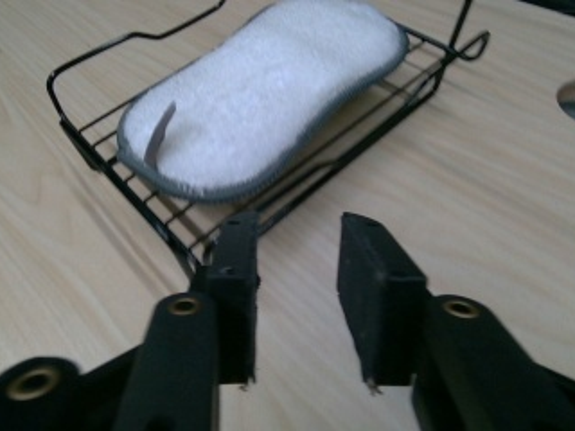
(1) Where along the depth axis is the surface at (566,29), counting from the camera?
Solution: 0.292 m
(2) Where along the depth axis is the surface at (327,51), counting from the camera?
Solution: 0.211 m
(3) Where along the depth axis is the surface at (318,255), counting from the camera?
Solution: 0.195 m
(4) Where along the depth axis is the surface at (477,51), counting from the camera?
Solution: 0.283 m
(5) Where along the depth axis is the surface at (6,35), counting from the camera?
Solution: 0.328 m
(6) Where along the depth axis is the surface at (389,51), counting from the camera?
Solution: 0.214 m
